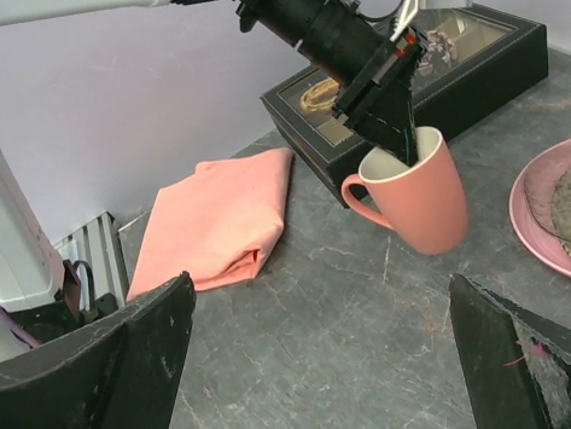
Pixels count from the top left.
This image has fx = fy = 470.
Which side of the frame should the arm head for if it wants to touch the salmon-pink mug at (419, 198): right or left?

right

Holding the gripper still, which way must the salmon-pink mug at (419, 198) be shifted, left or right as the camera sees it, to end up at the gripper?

left

